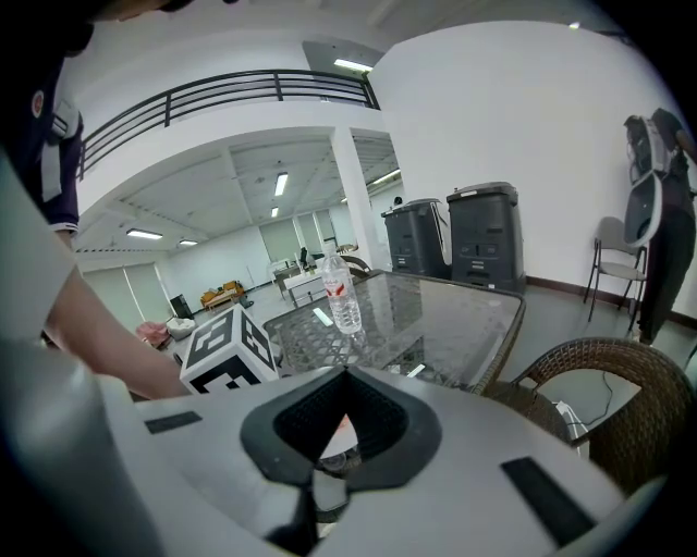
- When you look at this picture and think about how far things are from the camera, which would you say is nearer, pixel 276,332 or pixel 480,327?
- pixel 480,327
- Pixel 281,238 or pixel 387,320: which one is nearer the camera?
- pixel 387,320
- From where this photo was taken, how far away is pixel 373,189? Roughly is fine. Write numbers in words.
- five hundred thirty-nine centimetres
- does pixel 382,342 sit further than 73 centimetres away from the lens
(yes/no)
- no
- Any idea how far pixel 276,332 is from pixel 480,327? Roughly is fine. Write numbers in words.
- fifty-six centimetres
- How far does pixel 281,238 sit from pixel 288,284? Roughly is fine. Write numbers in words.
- three hundred ninety-eight centimetres
